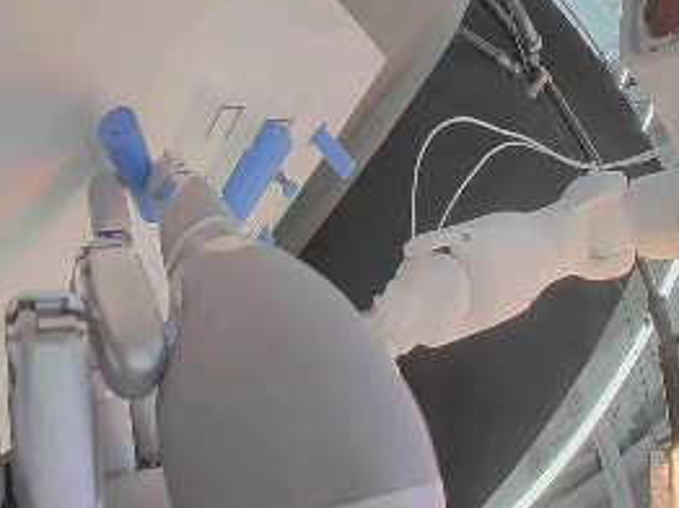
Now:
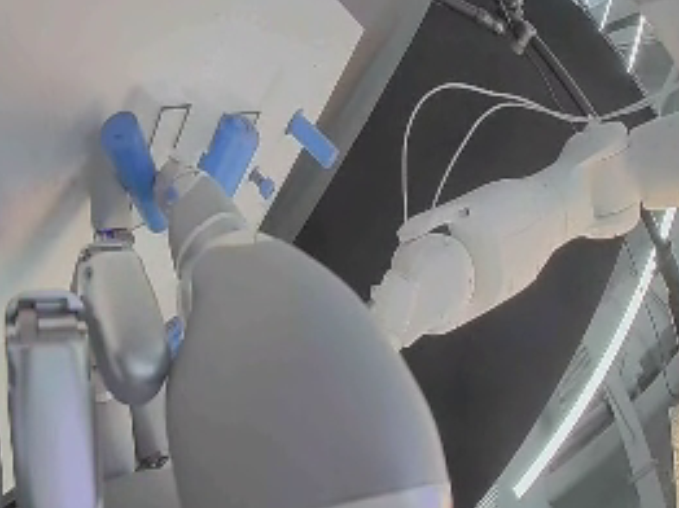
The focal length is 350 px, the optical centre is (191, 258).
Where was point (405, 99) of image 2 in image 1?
[420, 128]
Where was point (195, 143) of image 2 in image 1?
[241, 140]
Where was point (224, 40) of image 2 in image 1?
[271, 57]
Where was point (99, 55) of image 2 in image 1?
[182, 56]
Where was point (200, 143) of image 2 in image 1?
[245, 140]
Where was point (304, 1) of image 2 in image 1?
[337, 31]
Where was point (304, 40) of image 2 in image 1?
[333, 63]
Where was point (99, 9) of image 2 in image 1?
[189, 21]
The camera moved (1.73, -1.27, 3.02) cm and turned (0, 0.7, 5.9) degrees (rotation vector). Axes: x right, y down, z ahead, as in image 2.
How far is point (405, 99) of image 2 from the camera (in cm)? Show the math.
Same point in image 1: (420, 128)
Lens distortion: too large to triangulate
Depth by eye ≈ 60.8 cm
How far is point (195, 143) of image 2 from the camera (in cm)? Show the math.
Same point in image 1: (241, 140)
Lens distortion: too large to triangulate
Depth by eye ≈ 17.4 cm
